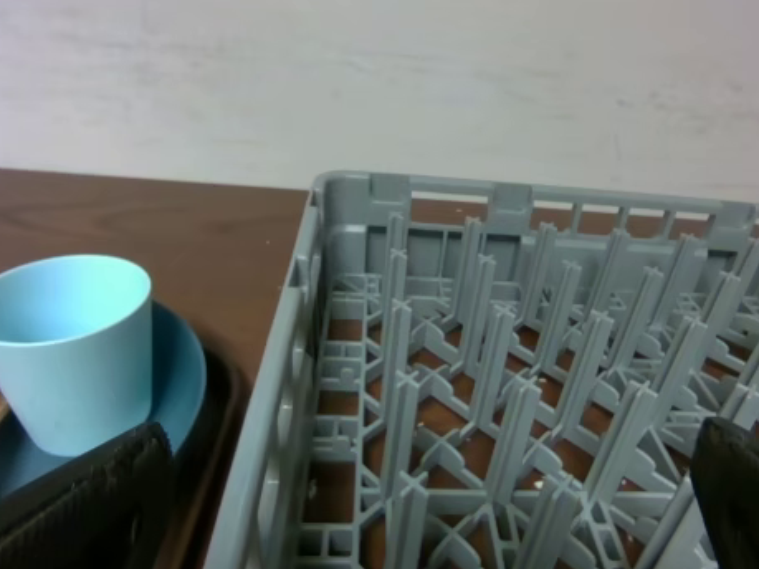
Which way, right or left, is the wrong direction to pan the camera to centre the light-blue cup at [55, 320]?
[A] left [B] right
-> [B] right
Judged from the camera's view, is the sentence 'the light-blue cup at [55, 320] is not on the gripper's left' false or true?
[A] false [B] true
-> [A] false
